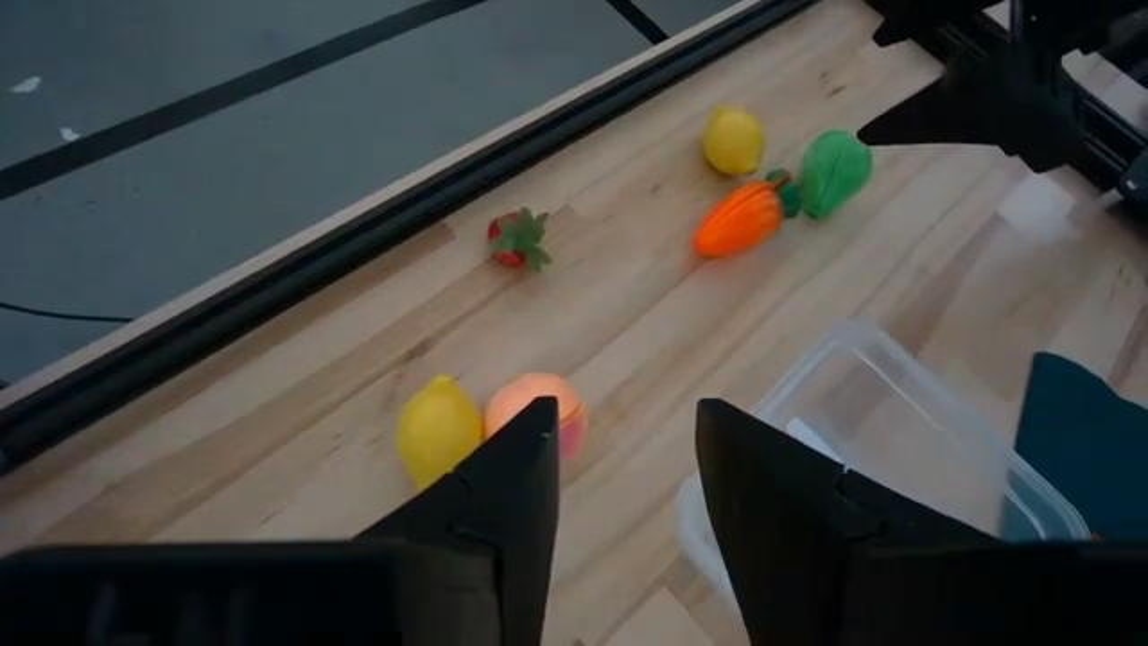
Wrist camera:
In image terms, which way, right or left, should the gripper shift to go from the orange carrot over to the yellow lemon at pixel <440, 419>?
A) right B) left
B) left
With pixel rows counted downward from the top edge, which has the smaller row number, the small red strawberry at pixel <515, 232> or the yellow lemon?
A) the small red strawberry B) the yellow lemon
A) the small red strawberry
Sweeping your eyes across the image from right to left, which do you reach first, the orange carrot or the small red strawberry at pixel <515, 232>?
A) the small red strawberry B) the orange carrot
B) the orange carrot
